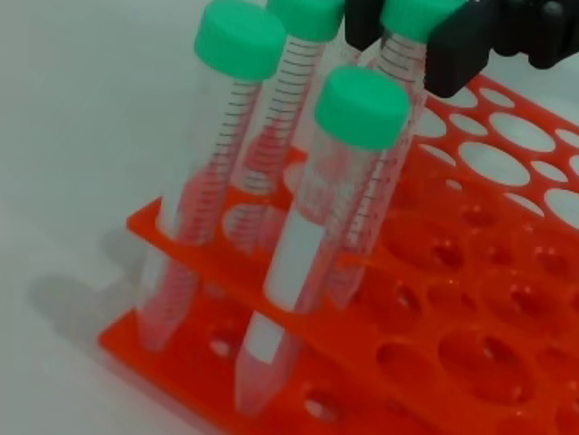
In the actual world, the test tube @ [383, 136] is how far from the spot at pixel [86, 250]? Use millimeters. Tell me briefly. About 142 mm, straight-line.
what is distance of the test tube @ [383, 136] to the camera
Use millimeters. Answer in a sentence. It's roughly 216 mm from the lens.
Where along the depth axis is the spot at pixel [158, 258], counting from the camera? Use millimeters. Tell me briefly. 264 mm from the camera.
